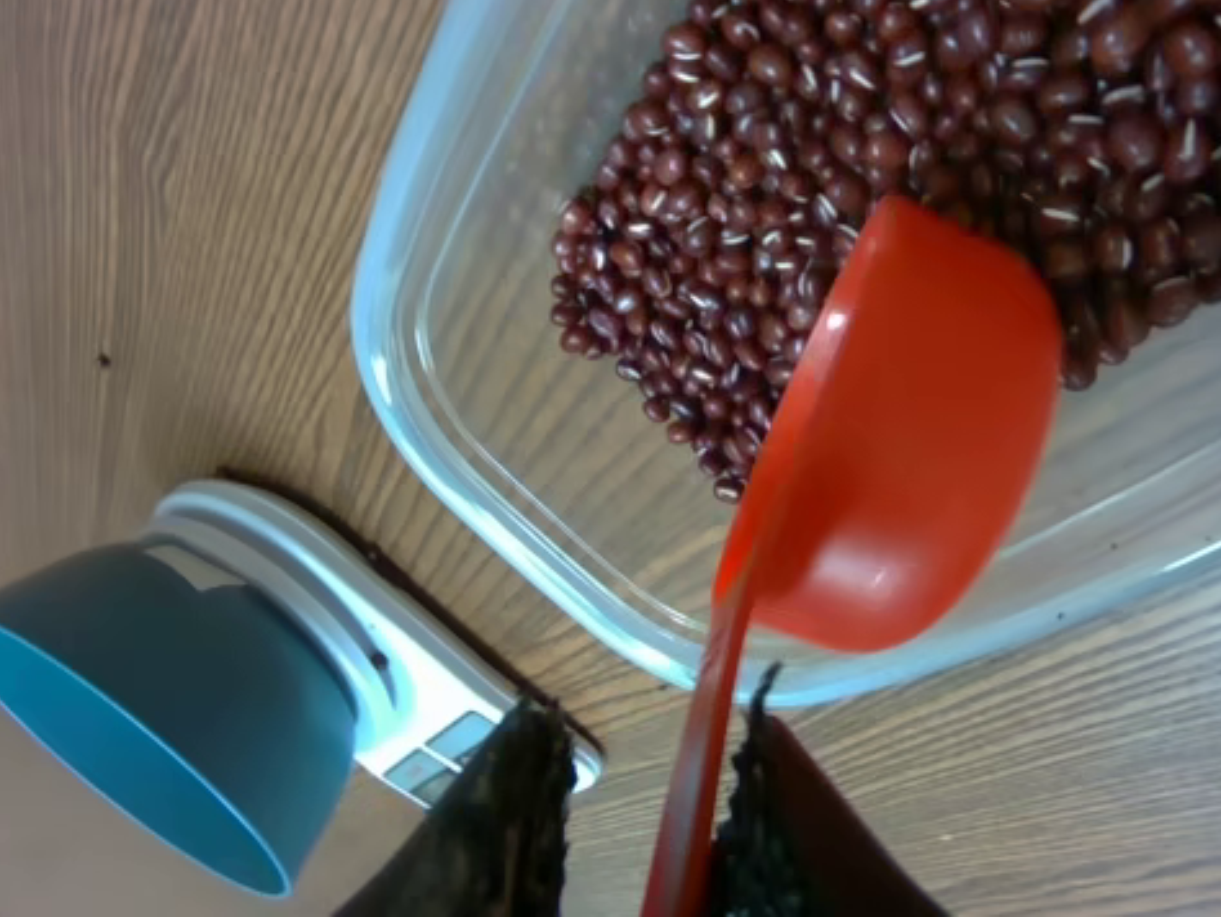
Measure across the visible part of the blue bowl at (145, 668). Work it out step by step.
True size ≈ 14.0 cm
Opposite edges: (26, 578), (333, 808)
Apparent size = √((333 - 26)² + (808 - 578)²) = 384 px
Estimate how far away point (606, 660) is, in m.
0.32
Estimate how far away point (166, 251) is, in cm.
29.3
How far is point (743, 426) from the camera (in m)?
0.18
